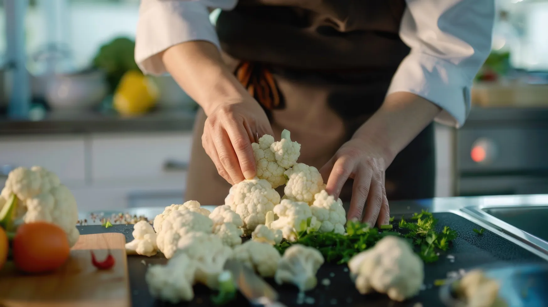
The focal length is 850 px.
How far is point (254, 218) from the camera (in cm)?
106.1
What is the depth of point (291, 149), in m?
1.069
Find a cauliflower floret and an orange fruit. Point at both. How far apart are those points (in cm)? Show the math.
Cauliflower floret: pixel (388, 269), depth ≈ 85.3 cm
Orange fruit: pixel (40, 248), depth ≈ 90.4 cm
Difference in the image plane ≈ 36.6 cm
Depth difference = 90.4 − 85.3 = 5.1 cm
Distance = √(difference in the image plane² + depth difference²) = √(36.6² + 5.1²) = 37.0 cm
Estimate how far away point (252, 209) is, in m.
1.055
